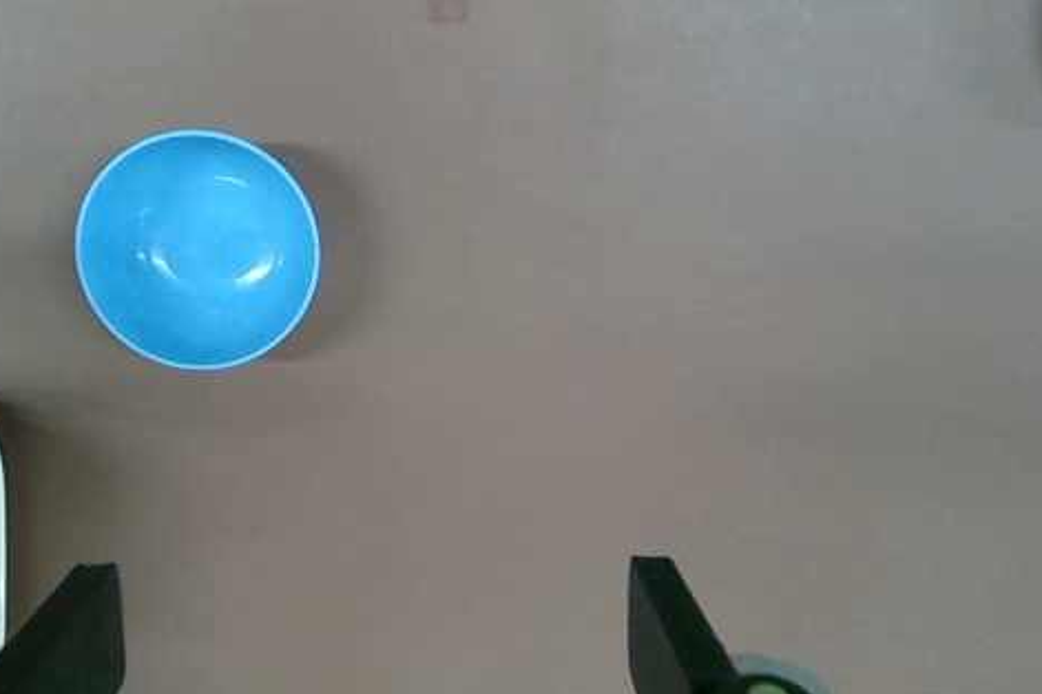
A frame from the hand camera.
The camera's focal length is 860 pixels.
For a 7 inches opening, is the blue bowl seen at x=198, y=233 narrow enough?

Yes

